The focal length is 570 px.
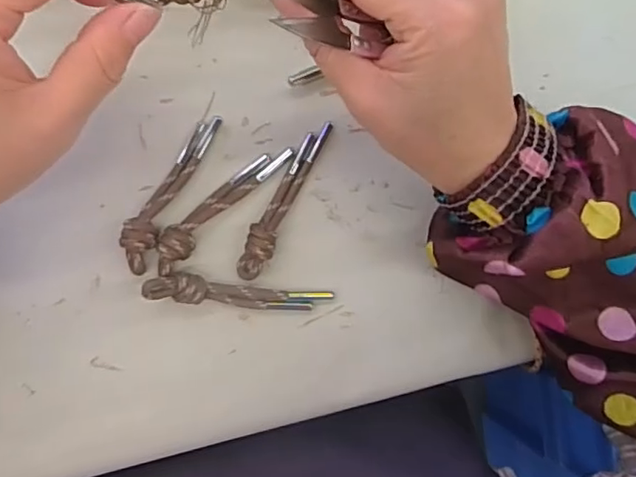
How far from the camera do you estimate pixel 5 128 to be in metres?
0.192

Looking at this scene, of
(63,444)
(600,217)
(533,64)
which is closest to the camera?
(600,217)

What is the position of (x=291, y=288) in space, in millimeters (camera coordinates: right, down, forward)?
(-14, 26, 298)

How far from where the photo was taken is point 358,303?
0.305 meters

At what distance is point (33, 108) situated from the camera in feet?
0.642

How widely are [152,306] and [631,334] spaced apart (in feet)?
0.750

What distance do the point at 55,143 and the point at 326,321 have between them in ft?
0.514

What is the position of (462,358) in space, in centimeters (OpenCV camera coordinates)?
(7.9, 6.5, 30.7)

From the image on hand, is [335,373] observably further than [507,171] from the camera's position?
Yes

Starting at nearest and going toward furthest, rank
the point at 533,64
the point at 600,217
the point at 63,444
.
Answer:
1. the point at 600,217
2. the point at 63,444
3. the point at 533,64

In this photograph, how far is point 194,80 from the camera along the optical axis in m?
0.297

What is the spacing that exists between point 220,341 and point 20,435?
0.104 m

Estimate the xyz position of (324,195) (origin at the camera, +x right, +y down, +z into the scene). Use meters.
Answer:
(0.004, -0.023, 0.305)

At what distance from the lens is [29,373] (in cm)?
28.5

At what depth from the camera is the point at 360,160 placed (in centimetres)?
30.7

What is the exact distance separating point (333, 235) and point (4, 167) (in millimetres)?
159

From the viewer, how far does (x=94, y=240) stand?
28.8 centimetres

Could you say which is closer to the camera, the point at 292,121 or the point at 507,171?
the point at 507,171

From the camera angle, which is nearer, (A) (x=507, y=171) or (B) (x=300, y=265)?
(A) (x=507, y=171)

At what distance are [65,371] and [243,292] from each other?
0.095 m

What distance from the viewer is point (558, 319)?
0.258m

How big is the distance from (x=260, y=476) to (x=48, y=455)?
10.3 centimetres

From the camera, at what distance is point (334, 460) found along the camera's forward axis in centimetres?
29.5
